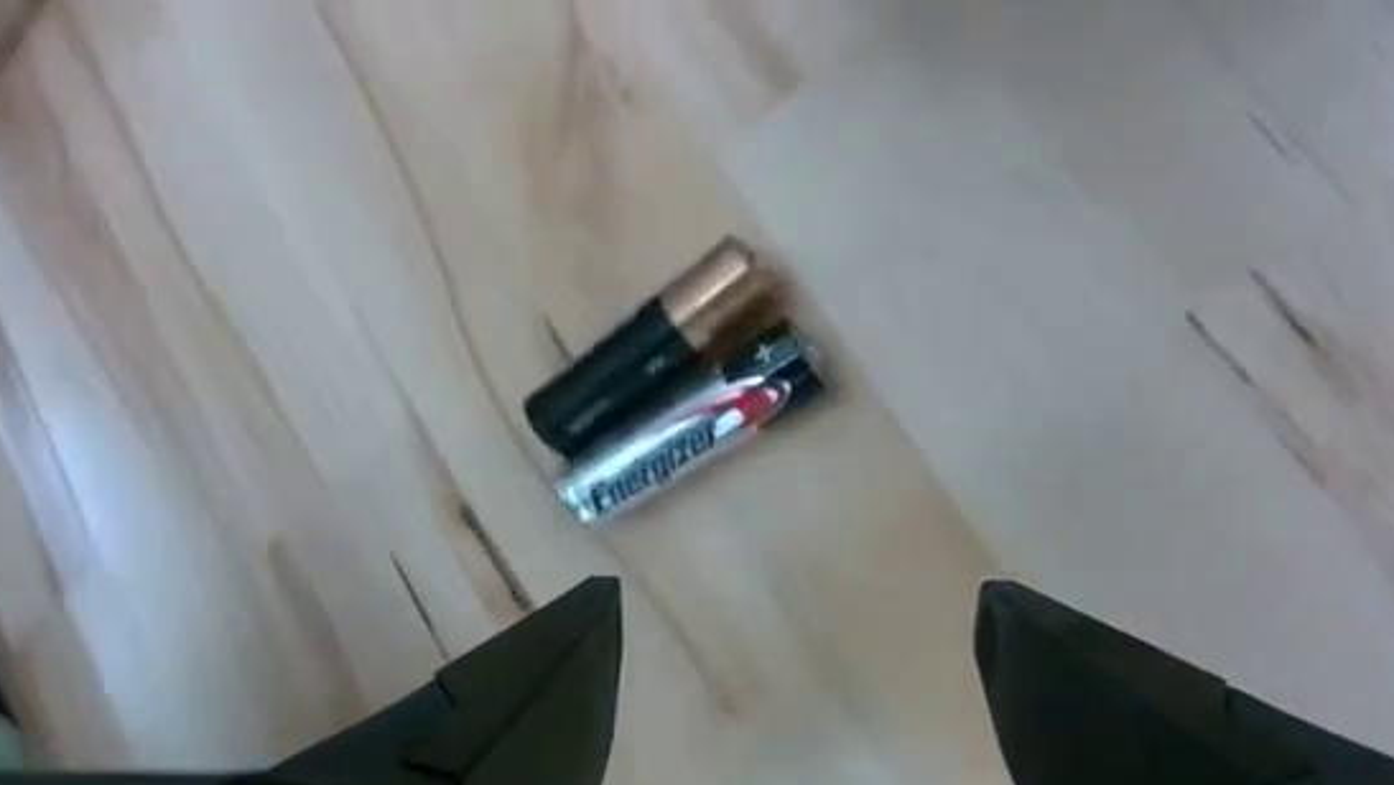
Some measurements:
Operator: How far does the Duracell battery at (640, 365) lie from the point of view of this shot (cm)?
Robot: 13.7 centimetres
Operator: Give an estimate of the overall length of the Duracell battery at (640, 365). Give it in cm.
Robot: 4.7 centimetres
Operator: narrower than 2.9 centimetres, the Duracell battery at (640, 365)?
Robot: yes
